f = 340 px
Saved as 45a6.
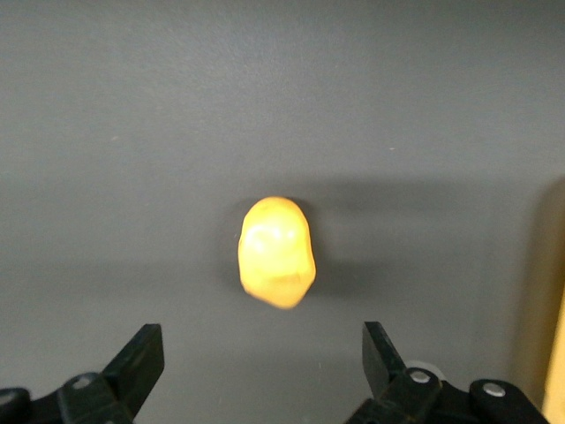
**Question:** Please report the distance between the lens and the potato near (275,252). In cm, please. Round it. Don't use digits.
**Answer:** Twenty-seven centimetres

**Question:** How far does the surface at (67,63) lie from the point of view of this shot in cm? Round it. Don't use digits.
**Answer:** Twenty-eight centimetres

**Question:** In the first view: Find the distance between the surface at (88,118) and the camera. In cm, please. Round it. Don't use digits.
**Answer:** Twenty-nine centimetres

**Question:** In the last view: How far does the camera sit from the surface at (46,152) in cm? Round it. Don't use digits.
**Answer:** Twenty-nine centimetres

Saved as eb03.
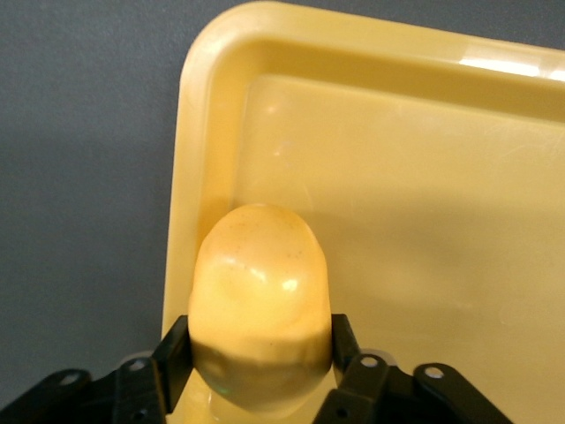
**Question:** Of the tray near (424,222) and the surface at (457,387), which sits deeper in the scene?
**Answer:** The tray near (424,222)

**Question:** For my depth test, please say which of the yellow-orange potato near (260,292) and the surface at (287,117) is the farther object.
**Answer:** The surface at (287,117)

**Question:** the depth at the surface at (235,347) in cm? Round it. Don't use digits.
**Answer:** Thirteen centimetres

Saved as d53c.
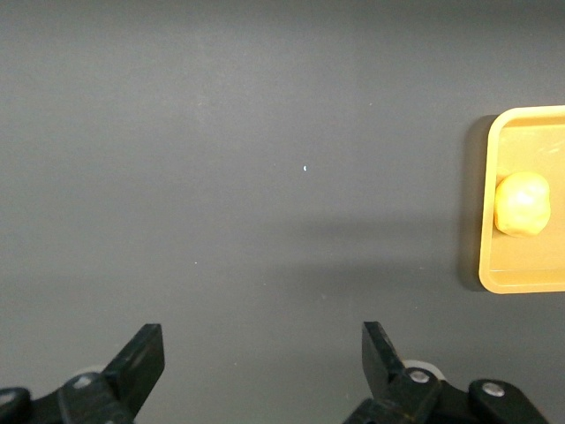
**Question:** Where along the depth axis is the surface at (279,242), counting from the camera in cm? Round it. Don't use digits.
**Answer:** Fifty-one centimetres

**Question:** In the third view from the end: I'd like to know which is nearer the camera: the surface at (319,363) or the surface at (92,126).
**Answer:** The surface at (92,126)

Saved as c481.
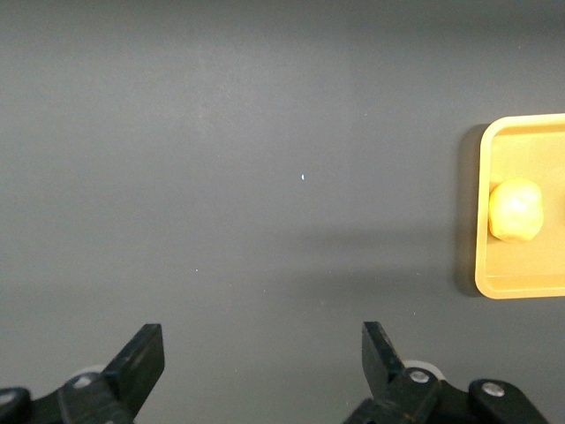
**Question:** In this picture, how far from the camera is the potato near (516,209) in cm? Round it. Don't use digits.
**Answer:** Forty-six centimetres

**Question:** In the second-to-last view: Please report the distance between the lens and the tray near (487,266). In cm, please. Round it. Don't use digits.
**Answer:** Forty-nine centimetres

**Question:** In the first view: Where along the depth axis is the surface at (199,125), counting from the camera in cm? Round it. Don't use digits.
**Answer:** Twenty-nine centimetres

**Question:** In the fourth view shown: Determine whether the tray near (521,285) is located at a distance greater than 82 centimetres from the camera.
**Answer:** No

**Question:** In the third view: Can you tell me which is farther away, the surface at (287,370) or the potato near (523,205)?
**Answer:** The surface at (287,370)

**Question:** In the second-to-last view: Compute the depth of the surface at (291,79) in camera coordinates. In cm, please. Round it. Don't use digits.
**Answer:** Forty-six centimetres

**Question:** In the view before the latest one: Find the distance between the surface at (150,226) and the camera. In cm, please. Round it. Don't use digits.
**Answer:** Fifty-one centimetres

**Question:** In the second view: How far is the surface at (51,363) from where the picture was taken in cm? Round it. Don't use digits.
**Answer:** Twenty-two centimetres

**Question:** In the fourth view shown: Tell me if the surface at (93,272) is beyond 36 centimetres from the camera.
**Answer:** Yes

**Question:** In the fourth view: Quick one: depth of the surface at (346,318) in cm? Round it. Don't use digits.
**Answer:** Fifty-four centimetres

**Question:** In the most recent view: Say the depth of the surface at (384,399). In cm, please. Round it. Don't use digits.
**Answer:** Nine centimetres

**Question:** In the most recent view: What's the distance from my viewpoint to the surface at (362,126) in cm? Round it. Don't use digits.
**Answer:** Forty-nine centimetres

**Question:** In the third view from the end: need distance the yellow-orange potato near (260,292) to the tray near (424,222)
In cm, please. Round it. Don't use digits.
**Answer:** Eleven centimetres

